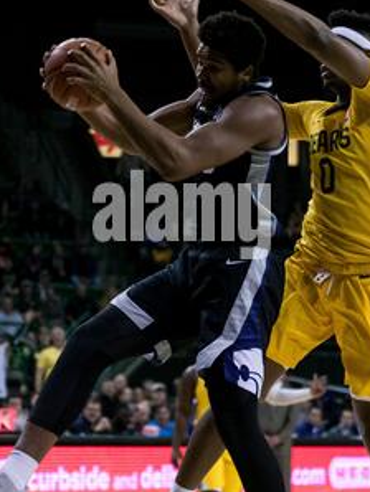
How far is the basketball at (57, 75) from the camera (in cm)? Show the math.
Endpoints: (73, 38), (73, 111)
Actual size ≈ 28.8 cm
Apparent size = 111 - 38 = 73 px
Focal length ≈ 1290 px
Distance from the camera = focal length · actual size / apparent size = 1290 · 28.8 / 73 = 508.9 cm
